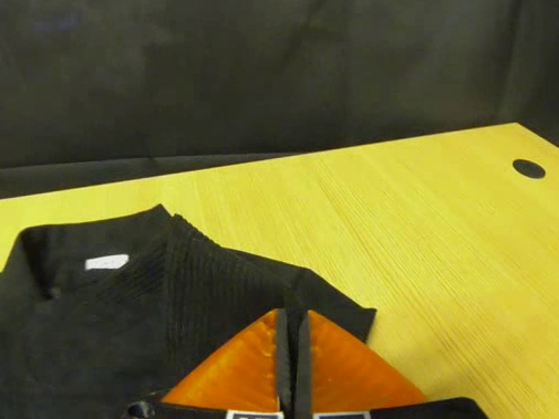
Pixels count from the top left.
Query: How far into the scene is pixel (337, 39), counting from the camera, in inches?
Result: 15.8 in.
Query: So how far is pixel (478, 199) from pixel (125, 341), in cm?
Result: 36.5 cm.
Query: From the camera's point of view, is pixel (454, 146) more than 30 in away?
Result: No.
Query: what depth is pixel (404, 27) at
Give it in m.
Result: 0.384 m.
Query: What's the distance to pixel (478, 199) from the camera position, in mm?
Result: 339 mm.
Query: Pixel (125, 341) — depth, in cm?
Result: 21.1 cm.
